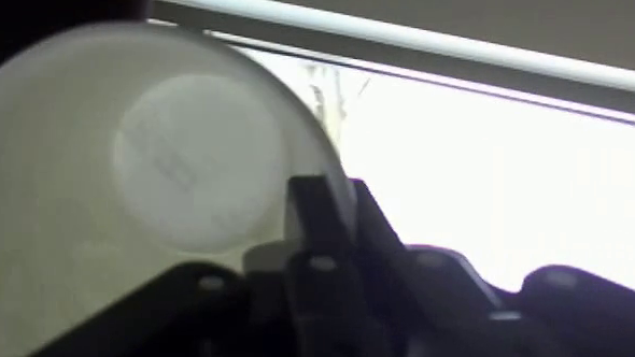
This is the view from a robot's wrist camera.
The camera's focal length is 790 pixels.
For this image, is the camera closer to the spot at <394, 39> or not, when compared with the cup located at <26, 223>? Write 1 for yes and 0 for no.
0
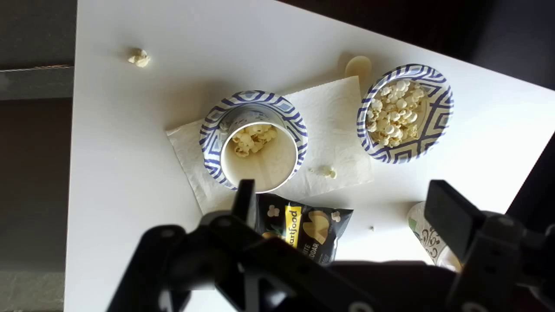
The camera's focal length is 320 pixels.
For this image, is the camera closer to the spot at <283, 216> or not, when compared with the blue-patterned dish located at <212, 152>? Write 1 for yes and 0 for no.
0
